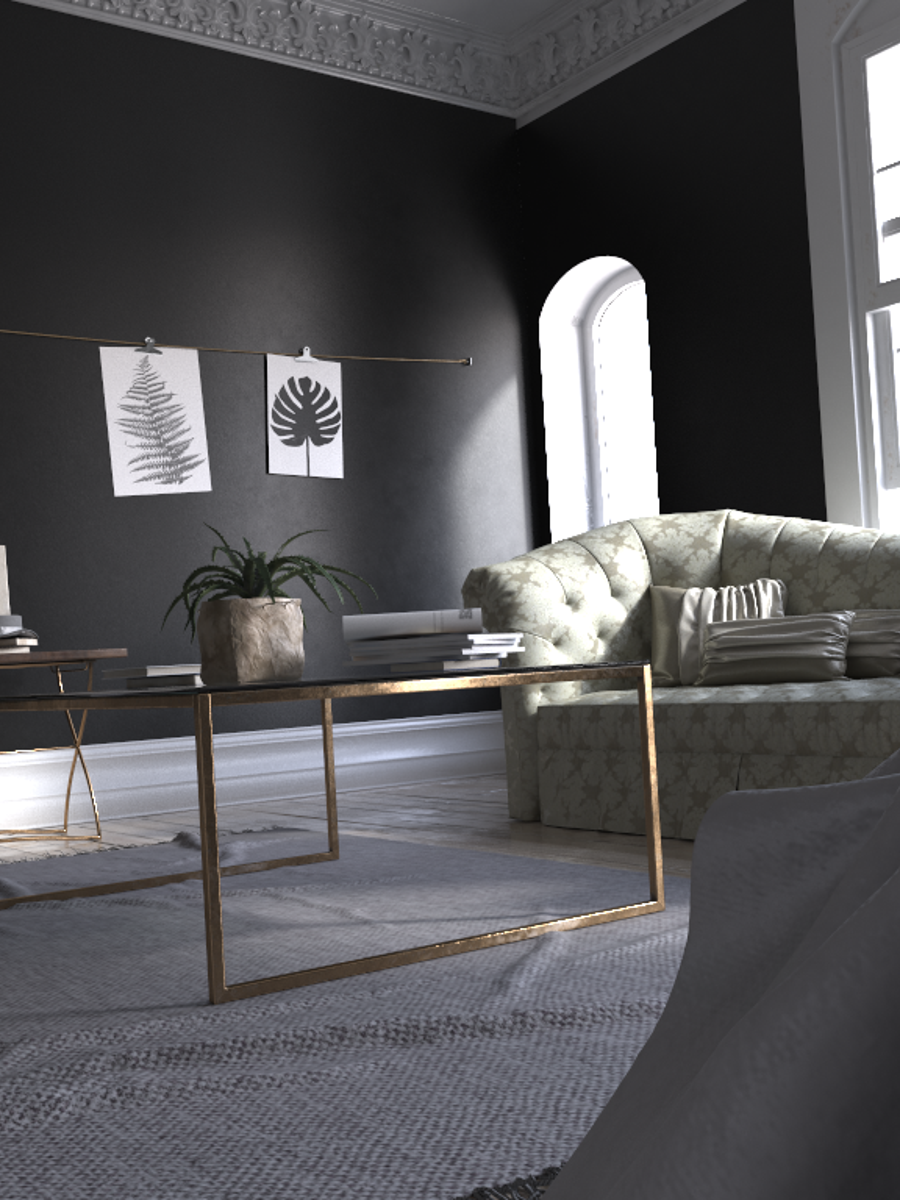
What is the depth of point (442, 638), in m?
3.244
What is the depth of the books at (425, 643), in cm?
325.8
